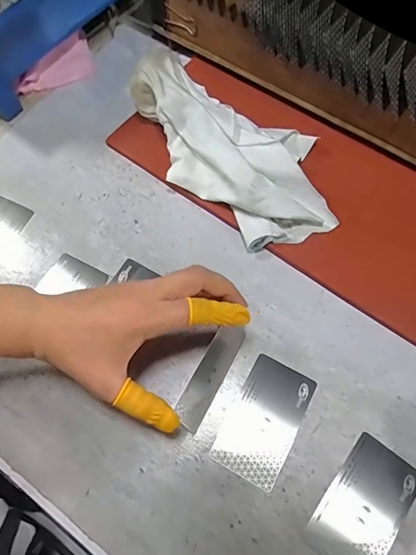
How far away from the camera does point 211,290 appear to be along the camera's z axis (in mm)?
279

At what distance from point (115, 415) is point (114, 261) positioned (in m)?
0.132

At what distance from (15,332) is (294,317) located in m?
0.212

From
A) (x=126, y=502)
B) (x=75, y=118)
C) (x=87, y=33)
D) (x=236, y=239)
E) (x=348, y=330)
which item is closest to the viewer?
(x=126, y=502)

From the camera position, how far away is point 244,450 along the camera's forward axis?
0.296 meters

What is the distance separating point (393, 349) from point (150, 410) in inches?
7.92

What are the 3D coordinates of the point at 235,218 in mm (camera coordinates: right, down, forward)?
(25, -54, 365)

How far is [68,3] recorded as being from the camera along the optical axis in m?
0.410

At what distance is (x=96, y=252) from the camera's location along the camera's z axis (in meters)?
0.363

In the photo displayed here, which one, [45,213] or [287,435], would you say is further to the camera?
[45,213]

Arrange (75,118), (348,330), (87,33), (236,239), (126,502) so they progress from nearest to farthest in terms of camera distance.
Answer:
(126,502) → (348,330) → (236,239) → (75,118) → (87,33)

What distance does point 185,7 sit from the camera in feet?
1.367

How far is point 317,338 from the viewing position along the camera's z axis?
32.9 cm

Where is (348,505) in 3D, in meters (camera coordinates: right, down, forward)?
(0.098, 0.159, 0.280)

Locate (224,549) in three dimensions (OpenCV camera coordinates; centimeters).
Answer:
(1.1, 18.4, 27.2)

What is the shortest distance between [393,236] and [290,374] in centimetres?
18.3

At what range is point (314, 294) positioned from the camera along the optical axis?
1.129ft

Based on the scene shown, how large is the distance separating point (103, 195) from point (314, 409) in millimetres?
270

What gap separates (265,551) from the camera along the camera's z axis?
0.270 meters

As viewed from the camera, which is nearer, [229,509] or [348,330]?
[229,509]

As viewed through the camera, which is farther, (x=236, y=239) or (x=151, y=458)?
(x=236, y=239)

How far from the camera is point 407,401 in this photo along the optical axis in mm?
308

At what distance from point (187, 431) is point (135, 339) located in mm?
98
